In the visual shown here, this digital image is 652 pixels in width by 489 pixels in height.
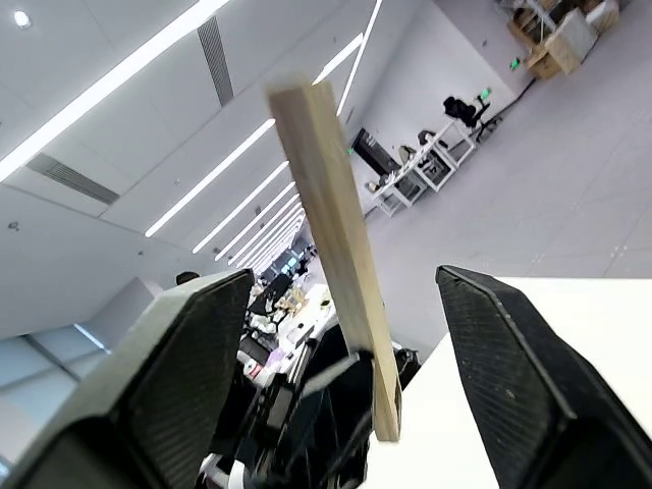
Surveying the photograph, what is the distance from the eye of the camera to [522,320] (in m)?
0.061

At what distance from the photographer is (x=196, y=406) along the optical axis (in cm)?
7.5

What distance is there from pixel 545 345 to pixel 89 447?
0.086 m

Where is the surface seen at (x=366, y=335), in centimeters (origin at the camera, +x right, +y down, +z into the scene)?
(1.3, 3.4, 14.0)

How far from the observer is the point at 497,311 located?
0.066m

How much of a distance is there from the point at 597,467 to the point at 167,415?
83 mm

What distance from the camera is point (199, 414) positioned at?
0.076 m

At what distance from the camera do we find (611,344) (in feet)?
1.387

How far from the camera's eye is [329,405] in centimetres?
14.0

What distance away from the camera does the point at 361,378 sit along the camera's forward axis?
139 mm

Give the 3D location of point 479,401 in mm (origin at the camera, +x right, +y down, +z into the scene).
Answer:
(33, 33, 72)

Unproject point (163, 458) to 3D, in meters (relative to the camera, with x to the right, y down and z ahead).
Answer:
(-0.040, 0.045, 0.070)

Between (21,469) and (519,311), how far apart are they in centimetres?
9.4

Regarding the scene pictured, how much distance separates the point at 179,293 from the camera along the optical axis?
0.073 metres

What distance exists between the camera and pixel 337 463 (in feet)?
0.479

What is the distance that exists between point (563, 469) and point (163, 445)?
0.079 m
